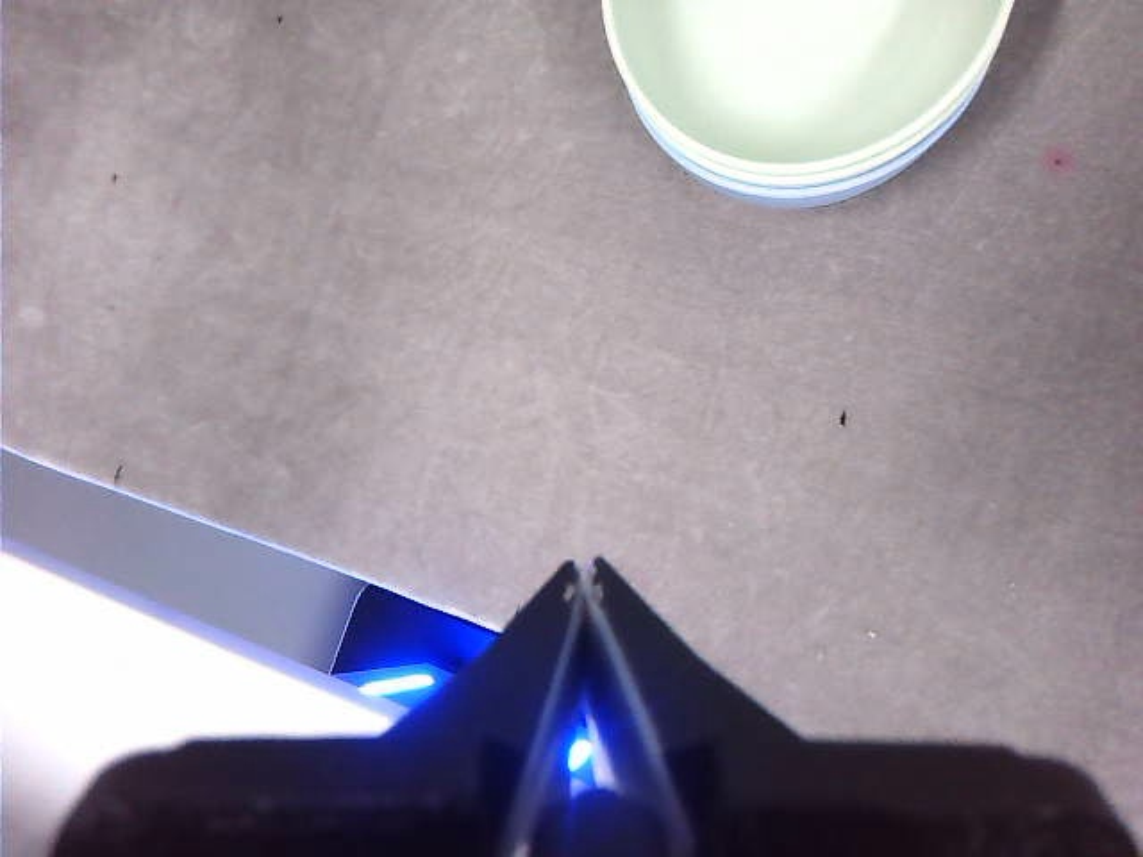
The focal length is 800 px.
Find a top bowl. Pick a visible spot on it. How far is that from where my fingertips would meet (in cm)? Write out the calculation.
Where the fingertips would meet: pixel (585, 581), depth ≈ 13.4 cm
Top bowl: pixel (763, 88), depth ≈ 35.4 cm
Forward = object depth − fingertip depth = 35.4 − 13.4 = 22.0 cm
Right of the fingertips ≈ 7.8 cm
Down from the fingertips ≈ -17.4 cm
Straight-line distance = √(forward² + right² + down²) = √(22.0² + 7.8² + (-17.4)²) = 29.1 cm
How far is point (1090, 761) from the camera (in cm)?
29.8
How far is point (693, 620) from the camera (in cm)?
33.5
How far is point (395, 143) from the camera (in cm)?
39.4
